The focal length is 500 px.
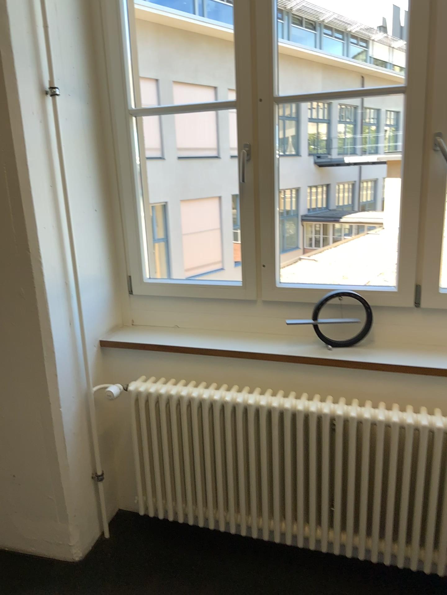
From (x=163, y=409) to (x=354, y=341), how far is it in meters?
0.82

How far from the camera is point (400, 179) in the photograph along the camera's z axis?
182 cm

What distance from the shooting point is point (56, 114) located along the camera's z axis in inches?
71.3

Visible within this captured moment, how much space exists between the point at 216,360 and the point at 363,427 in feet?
2.09

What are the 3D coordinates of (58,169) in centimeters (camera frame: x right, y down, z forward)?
(-61, -45, 185)

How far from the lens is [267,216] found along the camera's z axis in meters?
2.00

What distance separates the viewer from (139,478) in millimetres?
2234

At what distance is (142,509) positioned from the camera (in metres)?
2.28

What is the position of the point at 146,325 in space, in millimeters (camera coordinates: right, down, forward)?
(-351, 160, 2297)

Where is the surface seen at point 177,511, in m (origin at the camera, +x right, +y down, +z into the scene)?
(-0.19, 0.94, 2.11)

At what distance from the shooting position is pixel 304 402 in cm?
179

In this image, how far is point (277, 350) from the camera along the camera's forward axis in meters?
1.94

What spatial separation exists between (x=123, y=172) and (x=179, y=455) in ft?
4.01

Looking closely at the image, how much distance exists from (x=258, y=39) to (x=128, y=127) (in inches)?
25.4

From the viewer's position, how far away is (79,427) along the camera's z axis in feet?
6.90

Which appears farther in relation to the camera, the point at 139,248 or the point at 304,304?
the point at 139,248

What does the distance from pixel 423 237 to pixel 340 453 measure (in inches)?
33.6

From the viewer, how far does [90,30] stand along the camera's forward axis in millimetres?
2037

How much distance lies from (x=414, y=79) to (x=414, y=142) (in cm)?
21

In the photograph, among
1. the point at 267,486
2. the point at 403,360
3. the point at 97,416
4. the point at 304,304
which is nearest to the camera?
the point at 403,360

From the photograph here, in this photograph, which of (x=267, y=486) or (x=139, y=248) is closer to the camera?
(x=267, y=486)

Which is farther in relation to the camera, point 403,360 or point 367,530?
point 367,530

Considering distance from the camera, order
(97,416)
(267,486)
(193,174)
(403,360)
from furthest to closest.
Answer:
(193,174) → (97,416) → (267,486) → (403,360)
